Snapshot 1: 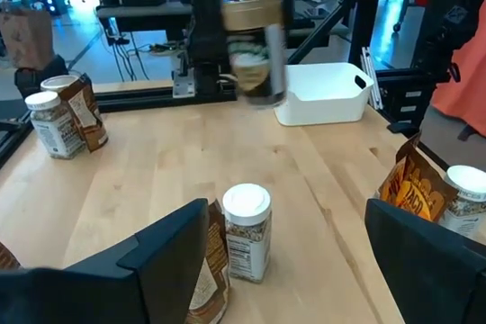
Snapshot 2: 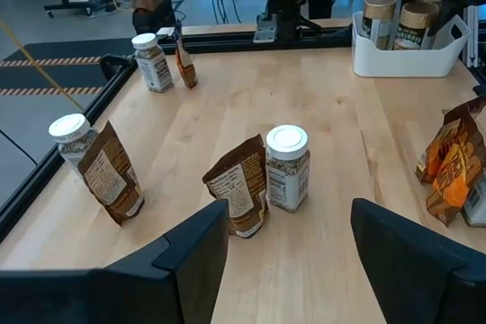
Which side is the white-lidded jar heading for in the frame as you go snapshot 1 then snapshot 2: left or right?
Right

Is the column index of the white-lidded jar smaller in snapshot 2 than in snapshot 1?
No

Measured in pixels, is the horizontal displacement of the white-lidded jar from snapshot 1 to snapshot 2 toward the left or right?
Right

